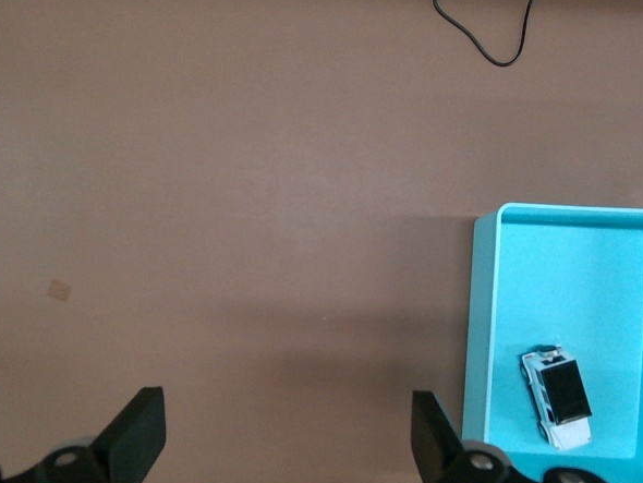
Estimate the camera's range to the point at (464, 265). Around 53.6 centimeters.
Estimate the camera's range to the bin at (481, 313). Around 48.4 centimeters.
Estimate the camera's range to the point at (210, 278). Around 54.4 centimeters.
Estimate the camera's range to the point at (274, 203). Around 54.1 centimeters.
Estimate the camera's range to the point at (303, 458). Around 54.3 centimeters.
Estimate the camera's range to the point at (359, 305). Around 53.9 centimeters.
